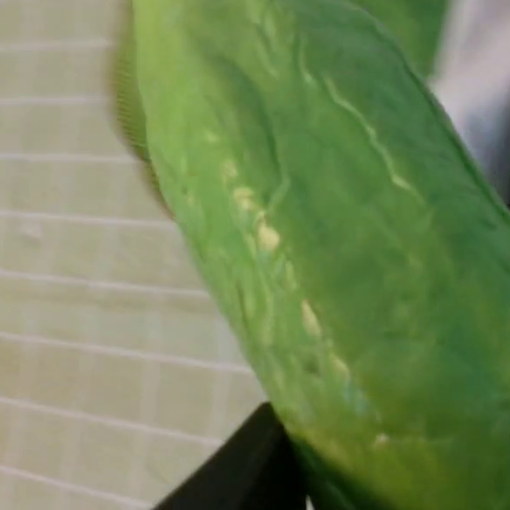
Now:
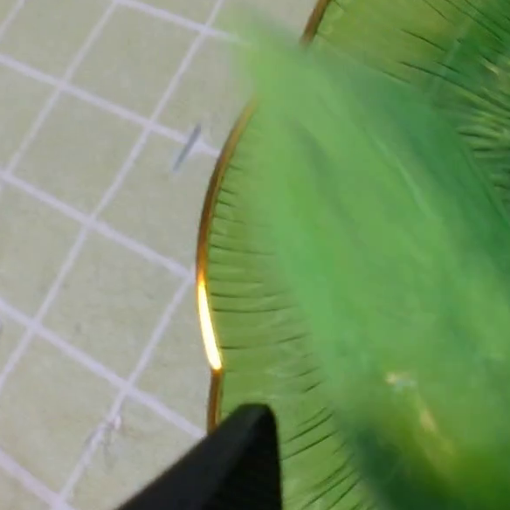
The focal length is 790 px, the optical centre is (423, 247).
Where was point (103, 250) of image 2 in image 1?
[33, 152]
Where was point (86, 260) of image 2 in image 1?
[26, 159]
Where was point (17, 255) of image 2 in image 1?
out of view
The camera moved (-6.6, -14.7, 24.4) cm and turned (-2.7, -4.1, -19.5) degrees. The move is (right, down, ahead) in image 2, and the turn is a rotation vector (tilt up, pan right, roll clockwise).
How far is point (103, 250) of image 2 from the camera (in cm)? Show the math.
Match in image 1: (33, 152)
Lens distortion: small
Without the rotation = (33, 152) rotated by (2.7, 4.1, 19.5) degrees = (155, 5)
Shift in y = 5 - 250 = -245 px
Pixels from centre = 5 - 247 = -242 px
Depth = (focal length * move down - pixels from centre * move ahead) / shift = (790 * (-14.7) - (-242) * 24.4) / (-245) = (-11613 - (-5904.8)) / (-245) = -5708.2 / (-245) = 23.3 cm
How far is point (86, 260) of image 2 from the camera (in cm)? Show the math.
Match in image 1: (26, 159)
Lens distortion: small
Without the rotation = (26, 159) rotated by (2.7, 4.1, 19.5) degrees = (146, 9)
Shift in y = 9 - 260 = -251 px
Pixels from centre = 9 - 247 = -238 px
Depth = (focal length * move down - pixels from centre * move ahead) / shift = (790 * (-14.7) - (-238) * 24.4) / (-251) = (-11613 - (-5807.2)) / (-251) = -5805.8 / (-251) = 23.1 cm
